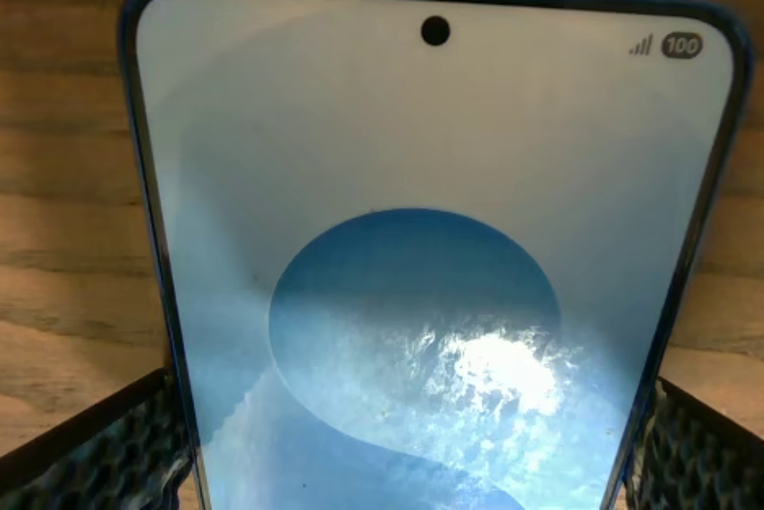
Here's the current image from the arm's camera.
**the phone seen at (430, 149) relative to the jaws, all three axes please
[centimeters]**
Right 0.3 cm, up 5.1 cm, back 0.8 cm.

